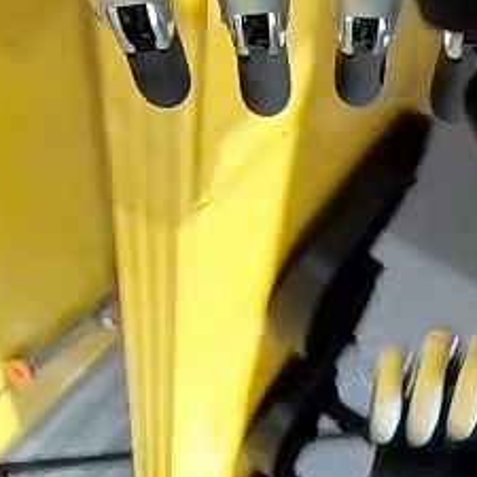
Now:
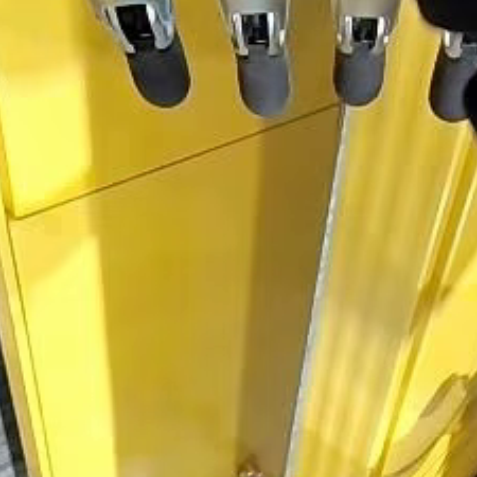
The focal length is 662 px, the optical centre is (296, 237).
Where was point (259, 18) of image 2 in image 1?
on the gripper
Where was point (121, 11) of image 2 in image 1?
on the gripper
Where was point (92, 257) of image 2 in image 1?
out of view
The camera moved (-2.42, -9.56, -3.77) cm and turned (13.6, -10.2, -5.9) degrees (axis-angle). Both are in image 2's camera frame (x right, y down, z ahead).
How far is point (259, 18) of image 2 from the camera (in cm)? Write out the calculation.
Same point in image 1: it moves with the camera, so can't triangulate
Depth ≈ 15.5 cm
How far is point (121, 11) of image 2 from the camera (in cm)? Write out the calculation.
Same point in image 1: it moves with the camera, so can't triangulate
Depth ≈ 13.7 cm
